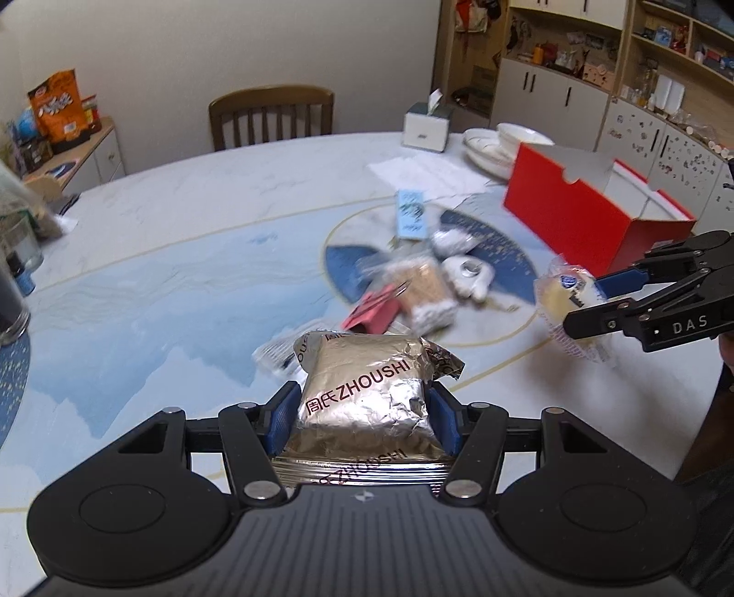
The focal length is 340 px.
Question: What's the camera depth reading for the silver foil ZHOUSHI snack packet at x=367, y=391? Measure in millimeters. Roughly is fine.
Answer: 132 mm

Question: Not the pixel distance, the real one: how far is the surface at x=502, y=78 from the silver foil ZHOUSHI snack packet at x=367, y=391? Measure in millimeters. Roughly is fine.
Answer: 2906 mm

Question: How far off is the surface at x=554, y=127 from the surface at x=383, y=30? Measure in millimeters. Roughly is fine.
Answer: 1522 mm

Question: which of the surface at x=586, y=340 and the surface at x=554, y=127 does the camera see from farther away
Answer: The surface at x=554, y=127

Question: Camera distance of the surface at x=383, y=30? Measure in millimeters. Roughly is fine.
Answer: 1032 mm

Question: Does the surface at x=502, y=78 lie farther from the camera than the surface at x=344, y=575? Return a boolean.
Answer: True

